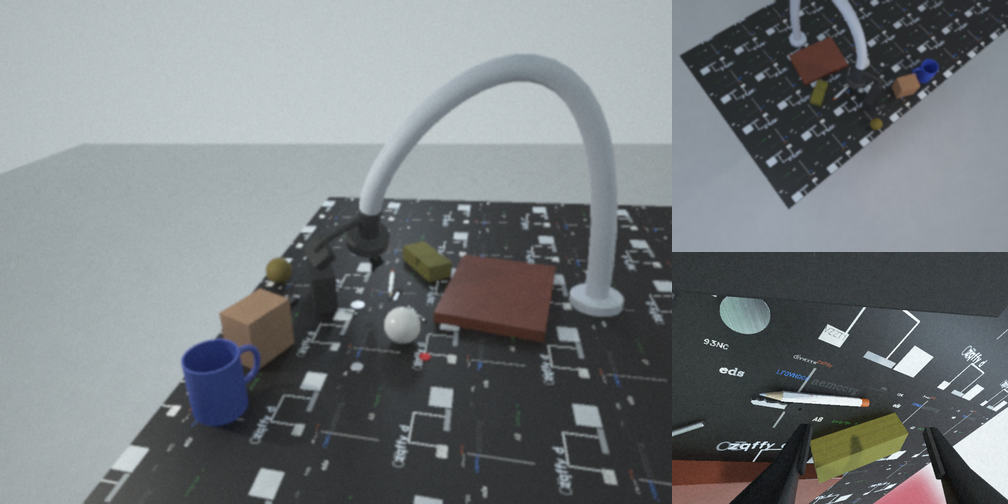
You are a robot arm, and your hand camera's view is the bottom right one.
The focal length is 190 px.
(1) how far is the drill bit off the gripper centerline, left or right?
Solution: About 138 mm to the left, I think.
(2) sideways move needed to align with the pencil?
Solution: It's 41 mm to the left.
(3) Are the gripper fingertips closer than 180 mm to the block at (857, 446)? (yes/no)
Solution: Yes.
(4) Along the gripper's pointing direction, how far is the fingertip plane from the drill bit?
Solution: Something like 18 mm.
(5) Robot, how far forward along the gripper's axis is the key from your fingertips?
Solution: 48 mm.
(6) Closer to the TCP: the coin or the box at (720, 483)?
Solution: It would be the coin.
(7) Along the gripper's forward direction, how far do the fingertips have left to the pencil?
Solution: 56 mm in the pointing direction.
